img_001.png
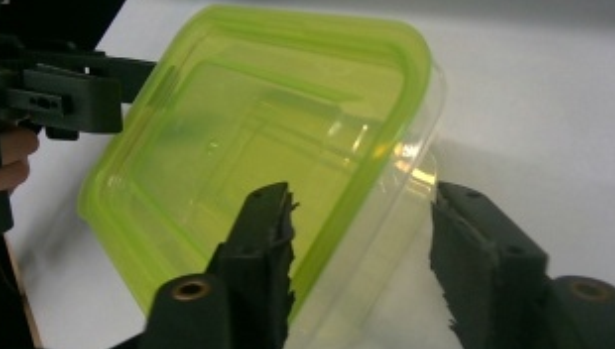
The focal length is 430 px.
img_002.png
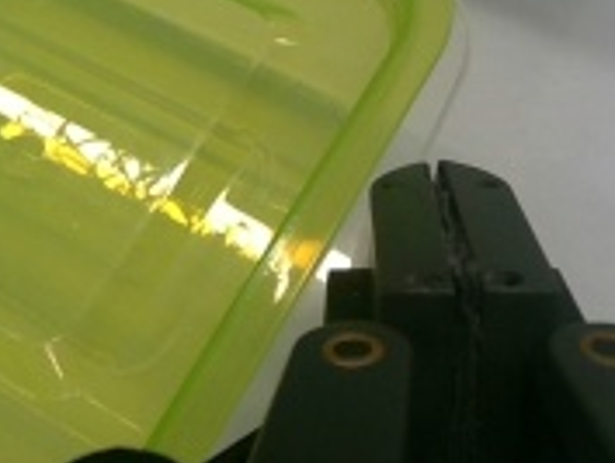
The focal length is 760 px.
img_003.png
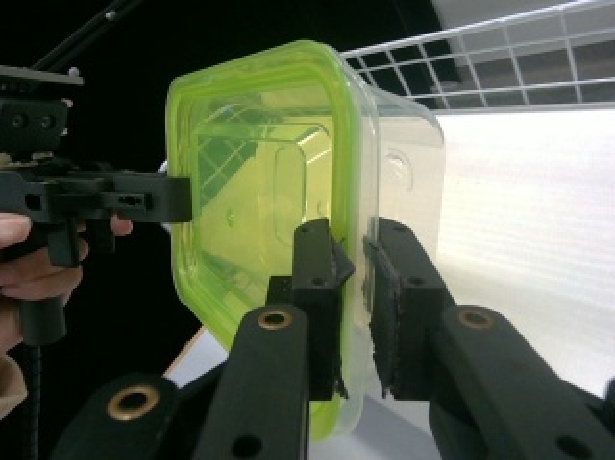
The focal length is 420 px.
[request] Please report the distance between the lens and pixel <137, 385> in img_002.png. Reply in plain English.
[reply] The camera is 14.2 centimeters from pixel <137, 385> in img_002.png.
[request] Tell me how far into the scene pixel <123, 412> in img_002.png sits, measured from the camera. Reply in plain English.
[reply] Roughly 13.9 centimeters.
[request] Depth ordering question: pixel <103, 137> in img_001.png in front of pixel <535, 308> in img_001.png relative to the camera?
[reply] nope
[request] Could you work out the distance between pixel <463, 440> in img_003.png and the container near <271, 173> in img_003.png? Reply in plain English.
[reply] I get 14.9 centimeters.
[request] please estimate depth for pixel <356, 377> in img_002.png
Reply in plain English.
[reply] It's roughly 6.9 centimeters from the lens.
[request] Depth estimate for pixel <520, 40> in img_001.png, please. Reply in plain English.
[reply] The camera is 15.1 centimeters from pixel <520, 40> in img_001.png.
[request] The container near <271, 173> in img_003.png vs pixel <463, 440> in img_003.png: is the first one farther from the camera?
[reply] yep
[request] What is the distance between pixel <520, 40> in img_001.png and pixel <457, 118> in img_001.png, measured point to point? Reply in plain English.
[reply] About 3.5 centimeters.
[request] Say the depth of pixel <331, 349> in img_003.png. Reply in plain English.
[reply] Approximately 7.7 centimeters.
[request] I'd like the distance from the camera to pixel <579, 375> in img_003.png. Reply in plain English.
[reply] Around 29.5 centimeters.
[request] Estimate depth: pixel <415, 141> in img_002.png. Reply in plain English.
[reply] 16.2 centimeters or so.
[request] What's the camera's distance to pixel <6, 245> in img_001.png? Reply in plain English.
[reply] The depth is 40.3 centimeters.
